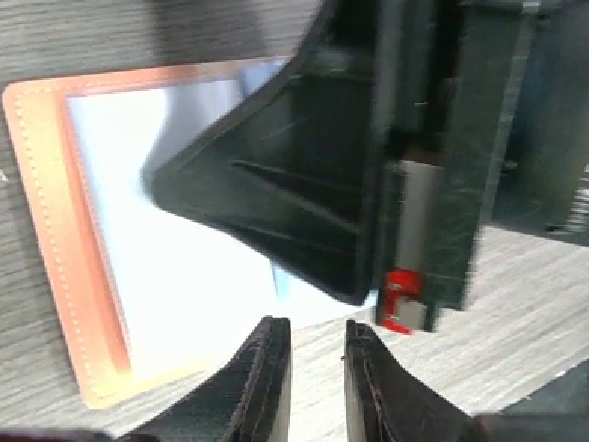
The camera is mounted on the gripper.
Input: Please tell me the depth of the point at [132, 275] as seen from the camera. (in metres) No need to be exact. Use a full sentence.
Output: The point at [132, 275] lies at roughly 0.21 m from the camera.
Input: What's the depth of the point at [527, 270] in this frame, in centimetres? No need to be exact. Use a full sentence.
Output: Measured from the camera, the point at [527, 270] is 31 cm away.
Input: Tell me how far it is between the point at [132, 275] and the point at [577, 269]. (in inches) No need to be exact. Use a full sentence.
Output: The vector from the point at [132, 275] to the point at [577, 269] has a length of 10 in.
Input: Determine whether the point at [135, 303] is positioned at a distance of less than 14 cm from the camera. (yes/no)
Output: No
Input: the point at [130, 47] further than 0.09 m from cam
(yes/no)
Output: Yes
